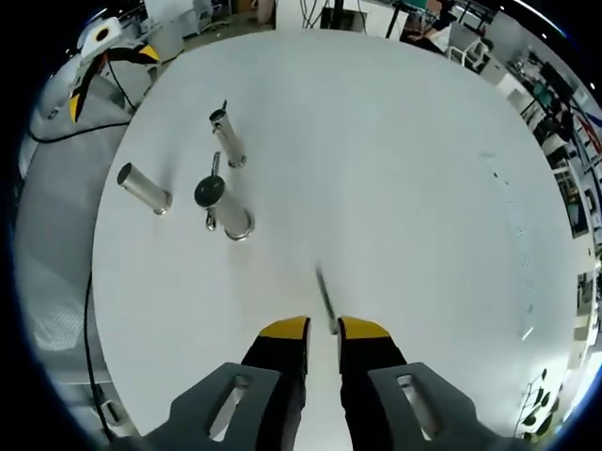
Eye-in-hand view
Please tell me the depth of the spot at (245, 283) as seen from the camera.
14.2 cm

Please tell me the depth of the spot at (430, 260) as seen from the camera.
15.4 cm

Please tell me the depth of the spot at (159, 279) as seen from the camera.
13.6 cm

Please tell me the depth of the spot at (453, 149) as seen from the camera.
19.9 cm

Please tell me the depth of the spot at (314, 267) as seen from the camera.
14.8 cm

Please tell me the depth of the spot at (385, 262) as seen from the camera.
15.2 cm

